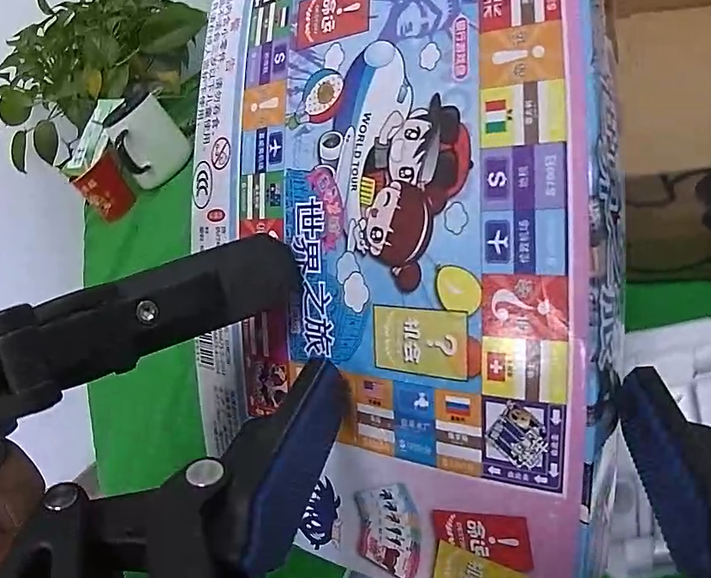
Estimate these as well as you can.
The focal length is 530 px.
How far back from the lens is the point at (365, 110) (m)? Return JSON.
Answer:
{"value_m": 0.116}
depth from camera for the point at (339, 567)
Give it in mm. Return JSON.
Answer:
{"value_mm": 217}
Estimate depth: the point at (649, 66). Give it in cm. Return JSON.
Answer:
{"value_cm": 34.3}
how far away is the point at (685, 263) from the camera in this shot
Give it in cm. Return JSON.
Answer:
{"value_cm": 20.7}
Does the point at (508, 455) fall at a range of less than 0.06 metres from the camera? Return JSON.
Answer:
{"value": false}
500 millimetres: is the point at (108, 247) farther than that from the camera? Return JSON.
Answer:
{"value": true}
